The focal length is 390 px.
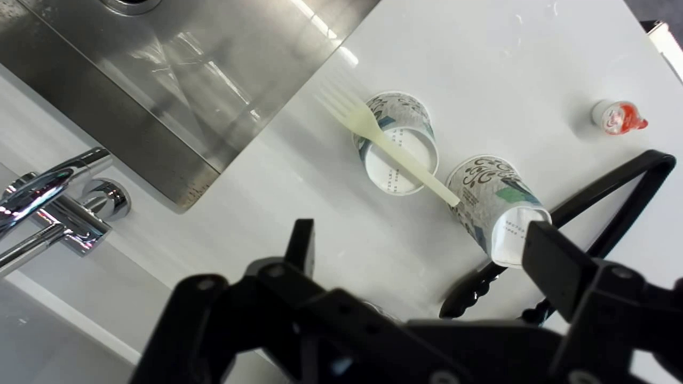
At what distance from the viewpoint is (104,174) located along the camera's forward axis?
0.456 m

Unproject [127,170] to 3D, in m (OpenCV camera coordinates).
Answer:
(-0.254, -0.027, 0.459)

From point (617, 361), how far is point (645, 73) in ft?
1.430

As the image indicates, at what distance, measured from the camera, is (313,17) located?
0.435 m

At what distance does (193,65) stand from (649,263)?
0.601 meters

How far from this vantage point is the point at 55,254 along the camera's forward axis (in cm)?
41.7

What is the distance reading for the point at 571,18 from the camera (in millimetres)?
380

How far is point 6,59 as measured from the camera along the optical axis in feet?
1.422

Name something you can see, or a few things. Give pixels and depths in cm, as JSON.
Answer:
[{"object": "small creamer", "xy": [616, 118], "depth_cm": 38.4}, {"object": "cup", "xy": [408, 115], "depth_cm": 34.2}, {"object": "fork", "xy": [403, 157], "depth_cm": 32.0}]

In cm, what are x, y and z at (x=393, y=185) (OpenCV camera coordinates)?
(4.2, -0.8, 33.3)

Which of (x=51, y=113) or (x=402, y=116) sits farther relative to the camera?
(x=51, y=113)

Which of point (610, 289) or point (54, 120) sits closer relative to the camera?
point (610, 289)

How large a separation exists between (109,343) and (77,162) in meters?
0.228

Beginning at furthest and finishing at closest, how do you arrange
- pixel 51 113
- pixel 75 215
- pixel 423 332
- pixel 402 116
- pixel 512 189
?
pixel 51 113, pixel 75 215, pixel 512 189, pixel 402 116, pixel 423 332

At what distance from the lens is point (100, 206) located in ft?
1.412

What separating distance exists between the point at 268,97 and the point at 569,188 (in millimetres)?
361

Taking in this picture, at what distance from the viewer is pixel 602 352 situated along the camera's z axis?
0.077 metres

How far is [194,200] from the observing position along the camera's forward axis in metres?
0.478
